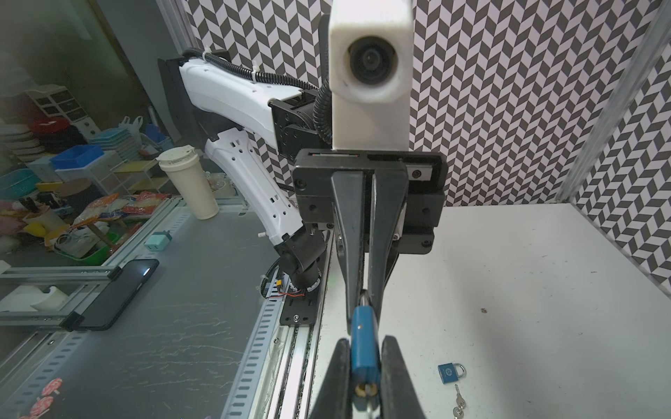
<question>Width across the cup, please.</question>
<answer>8.3 cm</answer>
<question>The cup or the grey bench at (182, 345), farther from camera?</question>
<answer>the cup</answer>
<question>What distance separates the phone from the camera?</question>
<answer>52.1 cm</answer>
